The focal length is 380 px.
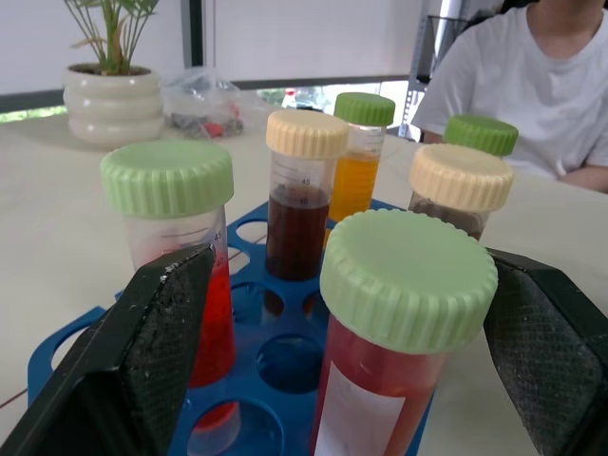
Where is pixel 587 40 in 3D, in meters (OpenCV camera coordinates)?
(0.581, -0.387, 0.762)

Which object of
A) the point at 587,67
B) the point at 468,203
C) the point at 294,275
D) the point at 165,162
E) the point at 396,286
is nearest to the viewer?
the point at 396,286

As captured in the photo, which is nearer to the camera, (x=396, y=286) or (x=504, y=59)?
(x=396, y=286)

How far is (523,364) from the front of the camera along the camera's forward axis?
0.074 m

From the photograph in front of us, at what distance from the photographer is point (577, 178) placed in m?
0.813

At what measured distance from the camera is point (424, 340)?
0.064 metres

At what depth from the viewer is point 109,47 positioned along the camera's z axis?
429 mm

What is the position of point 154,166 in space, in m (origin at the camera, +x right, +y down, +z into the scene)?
(-0.036, -0.015, 0.089)

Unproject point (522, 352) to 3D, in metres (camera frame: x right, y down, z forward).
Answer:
(0.044, 0.025, 0.074)

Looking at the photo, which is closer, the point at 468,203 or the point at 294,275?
the point at 468,203

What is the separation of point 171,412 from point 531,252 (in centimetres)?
33.3

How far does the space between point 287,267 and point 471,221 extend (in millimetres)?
81

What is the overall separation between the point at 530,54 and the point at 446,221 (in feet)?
2.869

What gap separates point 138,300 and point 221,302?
0.172 feet

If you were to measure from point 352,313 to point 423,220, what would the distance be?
2.7cm

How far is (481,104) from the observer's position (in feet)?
2.801

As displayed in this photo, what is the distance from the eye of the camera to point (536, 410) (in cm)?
6.9

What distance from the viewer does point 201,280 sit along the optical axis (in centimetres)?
9.3

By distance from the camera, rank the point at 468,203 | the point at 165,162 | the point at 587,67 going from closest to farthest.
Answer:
the point at 165,162, the point at 468,203, the point at 587,67

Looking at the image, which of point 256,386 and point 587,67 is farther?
point 587,67

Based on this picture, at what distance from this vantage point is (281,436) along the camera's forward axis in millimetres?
112

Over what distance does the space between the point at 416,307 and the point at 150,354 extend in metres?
0.045

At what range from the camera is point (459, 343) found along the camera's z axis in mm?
63
